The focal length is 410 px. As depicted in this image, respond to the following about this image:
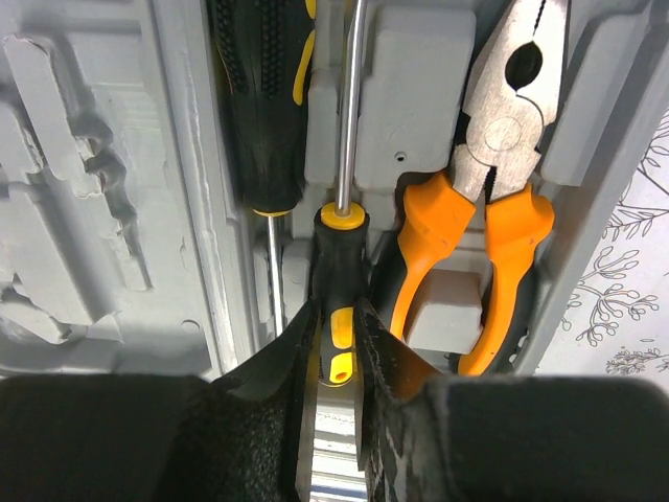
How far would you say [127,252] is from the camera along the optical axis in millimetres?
159

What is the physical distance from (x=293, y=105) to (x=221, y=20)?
2.6cm

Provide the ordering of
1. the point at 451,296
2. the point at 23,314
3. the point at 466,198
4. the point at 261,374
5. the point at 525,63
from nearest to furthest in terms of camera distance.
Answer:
1. the point at 261,374
2. the point at 525,63
3. the point at 466,198
4. the point at 451,296
5. the point at 23,314

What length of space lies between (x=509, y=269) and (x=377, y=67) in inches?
2.95

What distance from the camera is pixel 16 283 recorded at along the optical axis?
16.8cm

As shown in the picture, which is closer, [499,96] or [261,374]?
[261,374]

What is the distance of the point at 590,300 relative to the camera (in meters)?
0.17

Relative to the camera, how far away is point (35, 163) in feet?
0.43

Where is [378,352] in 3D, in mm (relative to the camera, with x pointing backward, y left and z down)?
(-92, -9, 22)

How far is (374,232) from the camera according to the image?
5.61 inches

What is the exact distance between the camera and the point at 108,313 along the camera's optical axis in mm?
181

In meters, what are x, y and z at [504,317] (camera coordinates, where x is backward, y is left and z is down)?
(-0.146, -0.059, 0.022)

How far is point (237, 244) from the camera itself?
0.14 m

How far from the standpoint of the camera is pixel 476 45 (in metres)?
0.10

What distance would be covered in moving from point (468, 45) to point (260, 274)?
0.320 ft

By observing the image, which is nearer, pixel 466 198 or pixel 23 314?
pixel 466 198

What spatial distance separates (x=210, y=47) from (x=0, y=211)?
0.11 m

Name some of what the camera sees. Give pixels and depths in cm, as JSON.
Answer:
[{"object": "screwdriver", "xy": [336, 261], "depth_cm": 13.5}]
